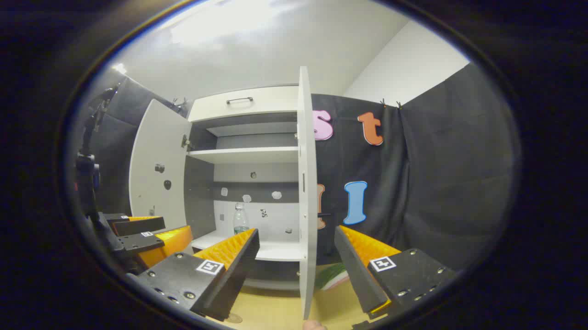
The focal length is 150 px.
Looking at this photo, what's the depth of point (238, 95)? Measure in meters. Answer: About 0.546 meters from the camera.
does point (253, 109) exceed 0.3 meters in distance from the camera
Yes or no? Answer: Yes
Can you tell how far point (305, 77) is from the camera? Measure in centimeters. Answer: Its depth is about 26.6 centimeters.
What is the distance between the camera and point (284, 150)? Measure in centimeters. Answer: I'd estimate 49.1 centimeters.
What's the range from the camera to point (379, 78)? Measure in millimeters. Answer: Around 1184 millimeters.
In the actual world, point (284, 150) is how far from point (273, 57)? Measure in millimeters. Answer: They're about 1696 millimeters apart.
